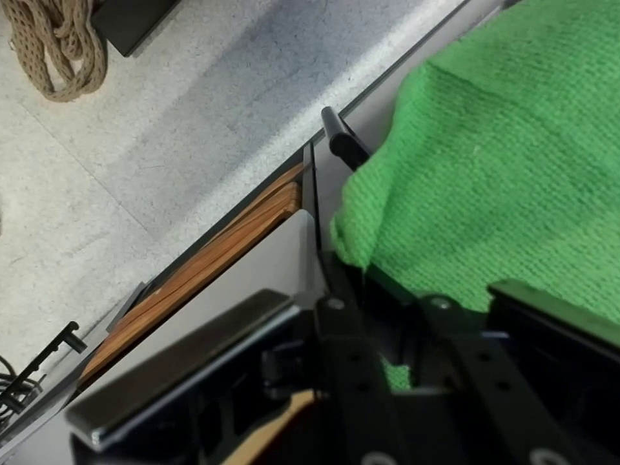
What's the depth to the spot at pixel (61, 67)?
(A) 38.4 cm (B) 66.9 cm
B
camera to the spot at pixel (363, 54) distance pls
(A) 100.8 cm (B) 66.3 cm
B
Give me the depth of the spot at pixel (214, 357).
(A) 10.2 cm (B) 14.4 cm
A
